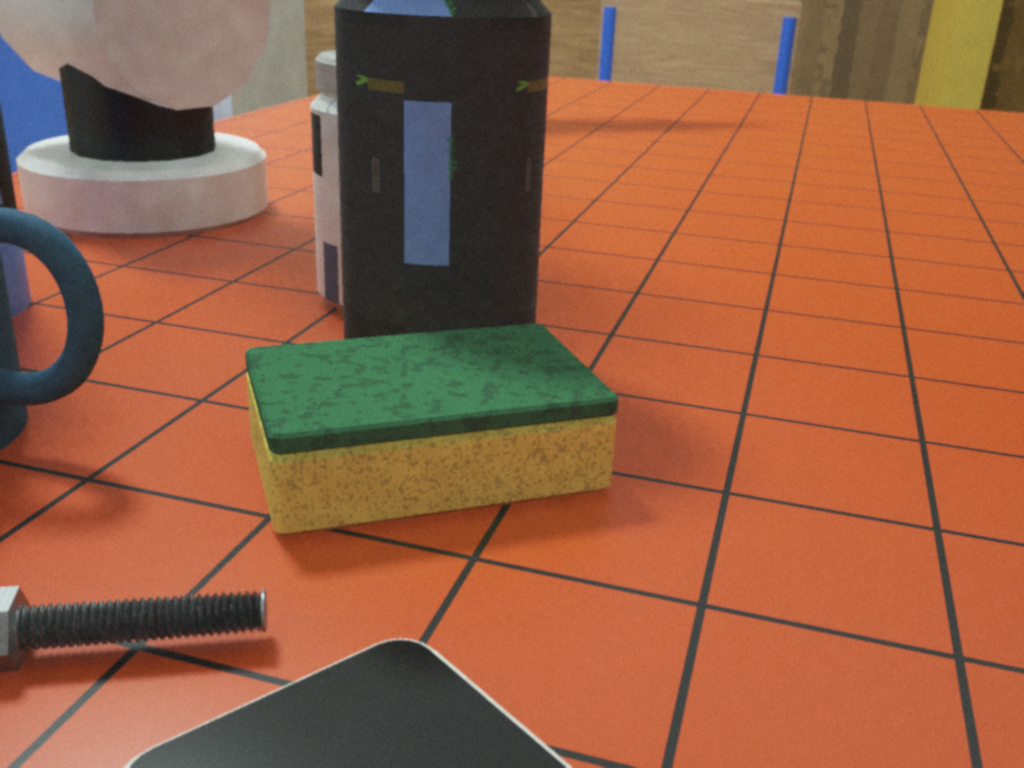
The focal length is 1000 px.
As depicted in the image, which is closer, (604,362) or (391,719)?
(391,719)

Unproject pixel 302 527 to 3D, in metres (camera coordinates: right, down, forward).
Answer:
(-0.056, 0.038, 0.268)

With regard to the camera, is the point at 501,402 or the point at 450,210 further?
the point at 450,210

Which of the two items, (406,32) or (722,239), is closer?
(406,32)

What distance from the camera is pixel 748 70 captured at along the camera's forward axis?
2.146m

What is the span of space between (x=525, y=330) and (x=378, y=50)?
0.100 m

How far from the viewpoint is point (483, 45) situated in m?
0.313

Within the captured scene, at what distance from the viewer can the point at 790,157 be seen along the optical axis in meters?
0.811

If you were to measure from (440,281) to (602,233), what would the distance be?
247 mm

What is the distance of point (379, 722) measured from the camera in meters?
0.195

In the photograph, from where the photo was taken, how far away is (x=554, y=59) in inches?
152.78

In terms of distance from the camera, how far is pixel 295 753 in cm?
18.7

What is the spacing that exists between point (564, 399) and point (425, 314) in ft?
0.269

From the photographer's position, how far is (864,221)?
621 millimetres

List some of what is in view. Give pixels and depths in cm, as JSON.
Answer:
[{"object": "sponge", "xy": [424, 425], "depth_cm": 26.8}]

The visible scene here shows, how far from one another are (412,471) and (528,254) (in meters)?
0.114

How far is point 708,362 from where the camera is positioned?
396mm

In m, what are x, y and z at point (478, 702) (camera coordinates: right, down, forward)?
(-0.007, 0.064, 0.201)
